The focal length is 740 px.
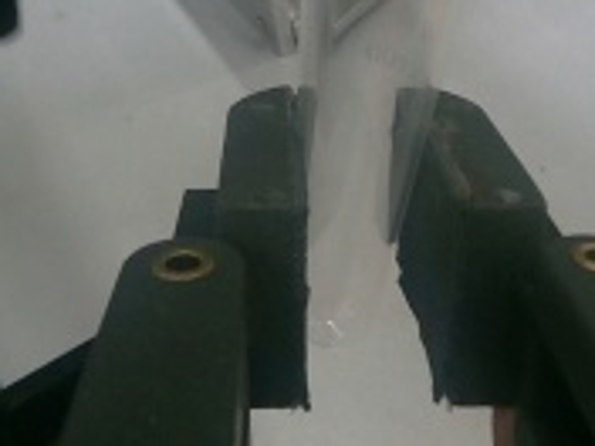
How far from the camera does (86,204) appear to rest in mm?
259

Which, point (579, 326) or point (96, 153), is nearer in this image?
point (579, 326)

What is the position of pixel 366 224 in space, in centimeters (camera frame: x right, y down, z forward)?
(0.8, 0.0, 9.1)

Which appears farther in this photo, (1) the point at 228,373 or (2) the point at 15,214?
(2) the point at 15,214

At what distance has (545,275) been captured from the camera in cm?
7.4

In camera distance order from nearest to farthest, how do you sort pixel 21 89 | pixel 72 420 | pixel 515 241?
pixel 72 420 → pixel 515 241 → pixel 21 89

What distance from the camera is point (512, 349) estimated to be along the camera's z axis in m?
0.082

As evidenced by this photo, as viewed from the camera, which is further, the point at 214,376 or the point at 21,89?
the point at 21,89

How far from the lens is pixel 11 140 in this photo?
11.03 inches

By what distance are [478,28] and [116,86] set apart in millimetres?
146

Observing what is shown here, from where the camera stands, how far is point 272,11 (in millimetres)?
271

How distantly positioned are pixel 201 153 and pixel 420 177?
188 millimetres

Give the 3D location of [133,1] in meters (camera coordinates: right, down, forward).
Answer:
(-0.073, -0.098, 0.318)

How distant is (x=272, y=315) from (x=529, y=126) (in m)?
0.201

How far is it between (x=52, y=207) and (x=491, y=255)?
21.2 centimetres

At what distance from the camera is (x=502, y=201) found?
3.00 inches

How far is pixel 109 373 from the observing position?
6.0 cm

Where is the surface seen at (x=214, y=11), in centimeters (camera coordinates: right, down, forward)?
(-3.6, -9.1, 30.8)

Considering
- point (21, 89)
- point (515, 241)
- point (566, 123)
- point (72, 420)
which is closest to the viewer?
point (72, 420)

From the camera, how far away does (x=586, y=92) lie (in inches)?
10.33

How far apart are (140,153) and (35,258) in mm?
52

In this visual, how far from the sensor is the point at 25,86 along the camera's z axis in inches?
11.68
